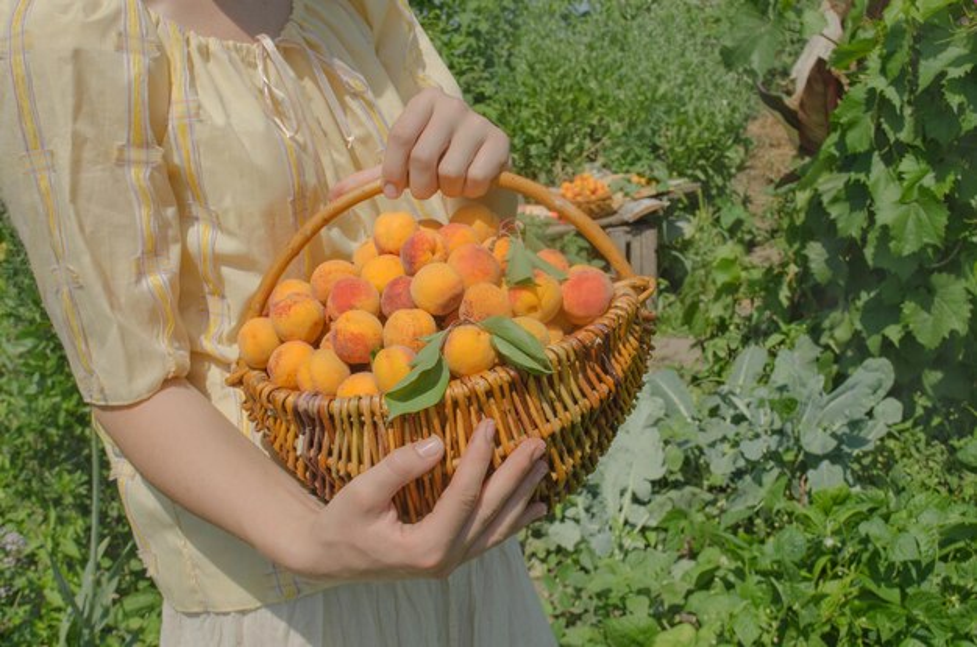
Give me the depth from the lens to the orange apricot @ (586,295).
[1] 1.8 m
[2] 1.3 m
2
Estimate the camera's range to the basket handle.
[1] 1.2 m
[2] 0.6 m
1
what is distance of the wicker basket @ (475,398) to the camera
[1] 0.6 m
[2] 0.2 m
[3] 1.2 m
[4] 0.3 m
3
